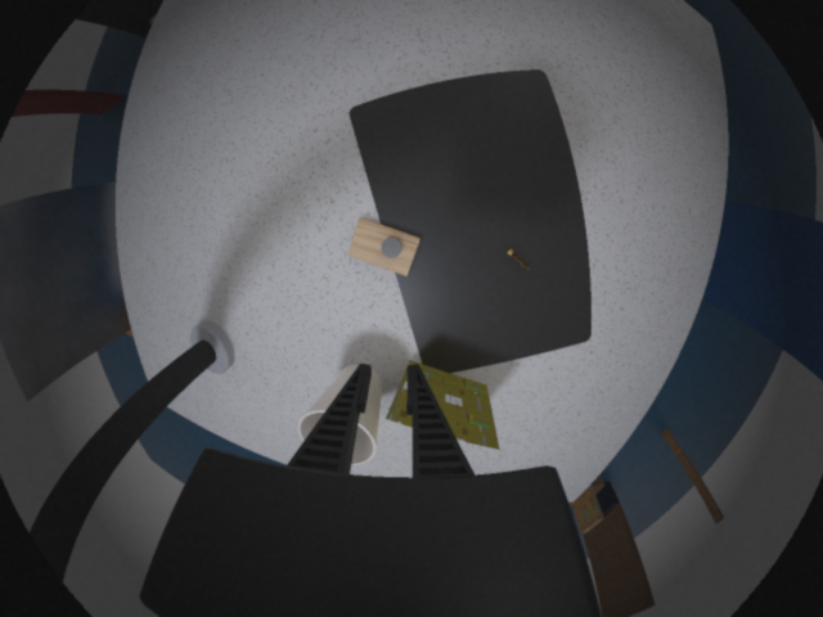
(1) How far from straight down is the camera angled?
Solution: Approximately 22 deg
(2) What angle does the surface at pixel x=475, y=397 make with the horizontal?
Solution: Approximately 90 deg
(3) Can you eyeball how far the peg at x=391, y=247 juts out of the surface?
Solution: Approximately 7 mm
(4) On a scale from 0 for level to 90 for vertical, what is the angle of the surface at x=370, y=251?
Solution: Approximately 0 deg
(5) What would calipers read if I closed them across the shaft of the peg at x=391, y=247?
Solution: Approximately 21 mm
